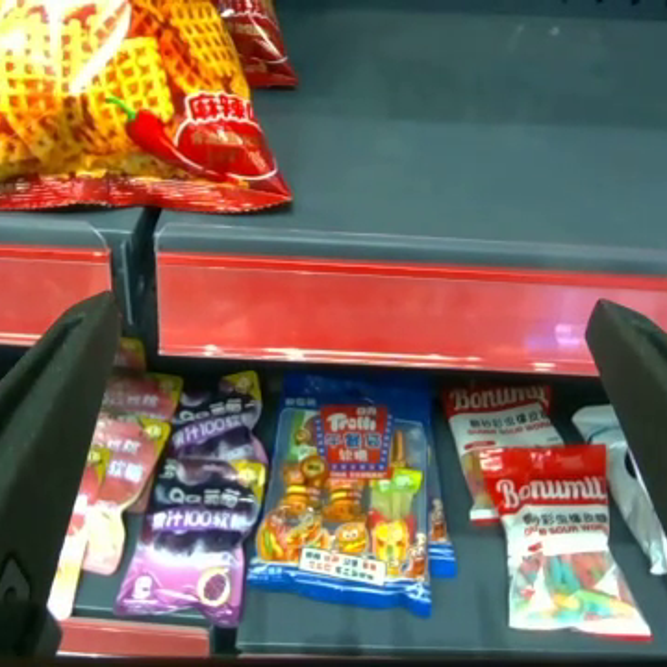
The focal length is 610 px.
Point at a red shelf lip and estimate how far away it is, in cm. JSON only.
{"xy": [464, 295], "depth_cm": 20.1}
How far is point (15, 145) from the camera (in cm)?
19.6
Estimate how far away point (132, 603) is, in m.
0.46
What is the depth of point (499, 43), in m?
0.35
